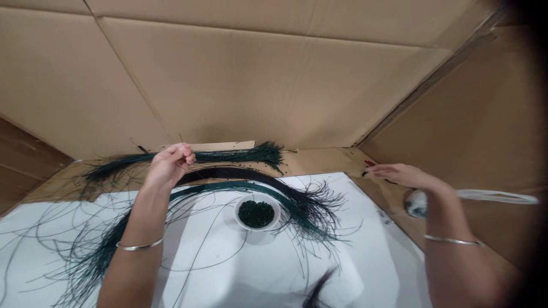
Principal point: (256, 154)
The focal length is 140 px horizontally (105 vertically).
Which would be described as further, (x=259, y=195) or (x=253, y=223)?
(x=259, y=195)

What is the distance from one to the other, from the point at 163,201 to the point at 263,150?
0.368 m

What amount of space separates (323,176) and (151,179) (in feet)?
1.708

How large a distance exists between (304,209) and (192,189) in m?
0.351

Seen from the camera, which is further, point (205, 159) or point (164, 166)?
point (205, 159)

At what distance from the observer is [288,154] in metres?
0.589

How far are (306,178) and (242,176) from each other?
0.761ft

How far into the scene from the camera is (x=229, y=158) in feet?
1.738

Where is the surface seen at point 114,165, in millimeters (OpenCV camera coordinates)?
(-497, 52, 474)

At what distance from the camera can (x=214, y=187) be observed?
1.439 ft

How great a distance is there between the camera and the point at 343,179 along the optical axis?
0.515 m

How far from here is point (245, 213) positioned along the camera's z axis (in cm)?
36.2

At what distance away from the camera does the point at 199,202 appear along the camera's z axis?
39.6 cm

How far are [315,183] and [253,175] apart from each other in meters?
0.225

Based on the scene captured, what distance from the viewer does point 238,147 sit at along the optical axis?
625 millimetres

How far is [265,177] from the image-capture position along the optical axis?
1.566ft

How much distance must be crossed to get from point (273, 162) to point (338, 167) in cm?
27.2

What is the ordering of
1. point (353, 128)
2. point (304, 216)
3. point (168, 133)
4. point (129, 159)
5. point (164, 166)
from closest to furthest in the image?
point (164, 166), point (304, 216), point (168, 133), point (129, 159), point (353, 128)

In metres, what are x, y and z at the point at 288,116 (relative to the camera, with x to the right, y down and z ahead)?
(0.103, -0.166, 0.450)

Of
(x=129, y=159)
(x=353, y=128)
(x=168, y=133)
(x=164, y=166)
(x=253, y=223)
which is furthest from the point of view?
(x=353, y=128)

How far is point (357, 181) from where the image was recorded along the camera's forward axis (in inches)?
20.13

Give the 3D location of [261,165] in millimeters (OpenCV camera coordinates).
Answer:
(16, 59, 523)
